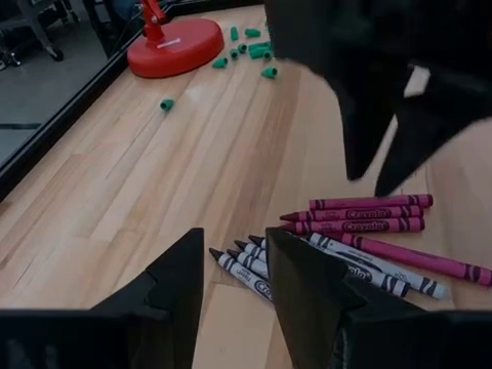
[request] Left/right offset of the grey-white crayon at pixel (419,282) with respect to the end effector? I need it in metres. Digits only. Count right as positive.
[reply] 0.107
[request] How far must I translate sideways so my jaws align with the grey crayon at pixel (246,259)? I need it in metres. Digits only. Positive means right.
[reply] 0.013
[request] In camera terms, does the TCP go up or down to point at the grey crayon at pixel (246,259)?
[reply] down
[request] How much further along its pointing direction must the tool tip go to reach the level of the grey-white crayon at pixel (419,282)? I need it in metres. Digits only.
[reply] 0.060
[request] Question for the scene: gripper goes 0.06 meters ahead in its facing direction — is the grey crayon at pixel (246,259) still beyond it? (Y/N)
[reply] Y
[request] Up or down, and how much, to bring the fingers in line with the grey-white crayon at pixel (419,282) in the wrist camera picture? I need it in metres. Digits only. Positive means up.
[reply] -0.058
